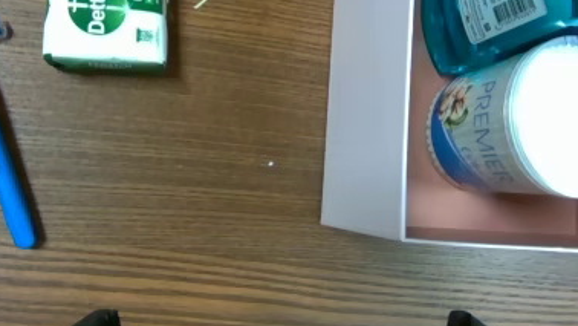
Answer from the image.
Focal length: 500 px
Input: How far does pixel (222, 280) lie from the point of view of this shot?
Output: 0.272 m.
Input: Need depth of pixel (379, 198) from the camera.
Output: 0.218 m.
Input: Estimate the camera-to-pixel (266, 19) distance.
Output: 0.287 m.
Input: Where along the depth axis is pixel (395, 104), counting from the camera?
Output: 0.212 m.
